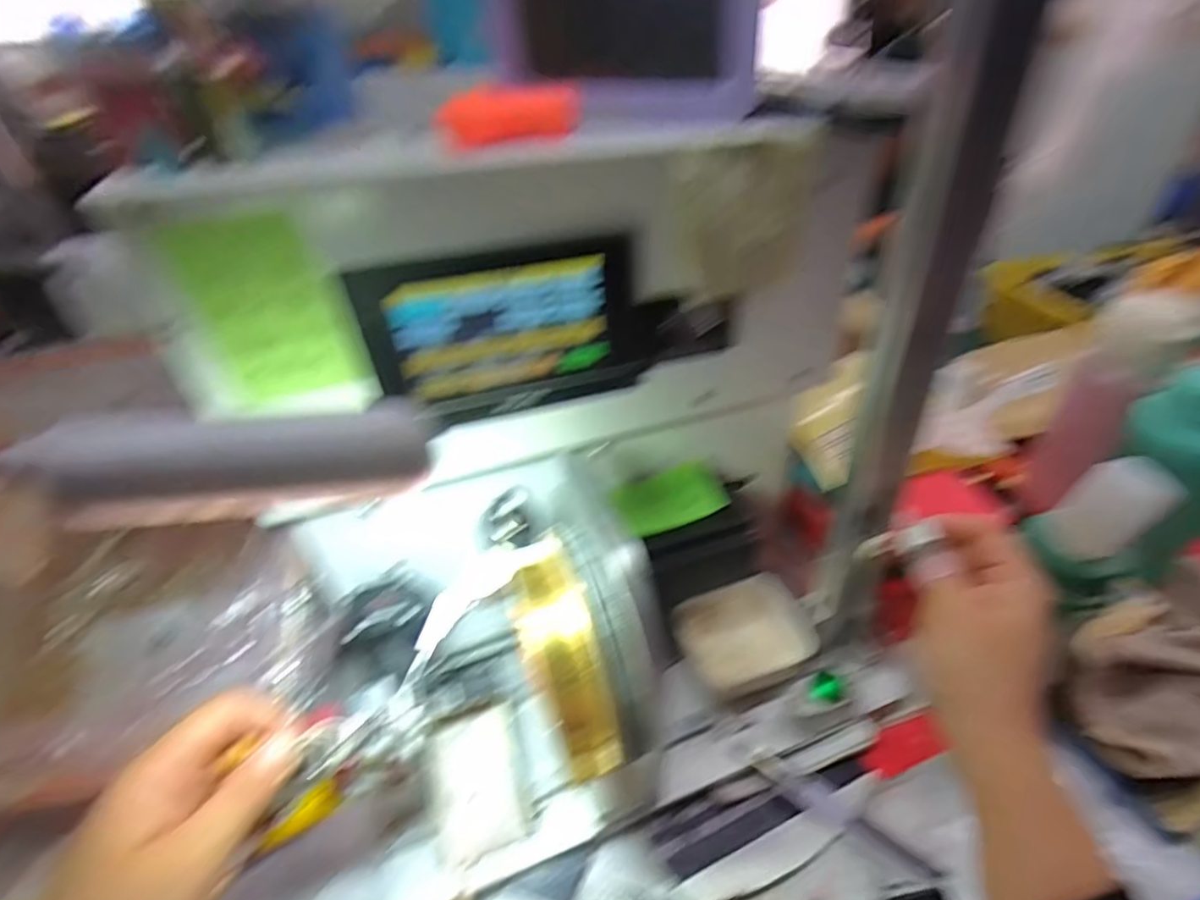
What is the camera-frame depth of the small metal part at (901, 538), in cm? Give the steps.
Edges: (857, 557), (942, 529)
True size parallel to the image plane ≈ 5.2 cm
Size in pixels = √((942 - 857)² + (557 - 529)²) = 89 px
Focal length ≈ 610 px
Depth = focal length × true size / size in pixels = 610 × 5.2 / 89 = 35.6 cm
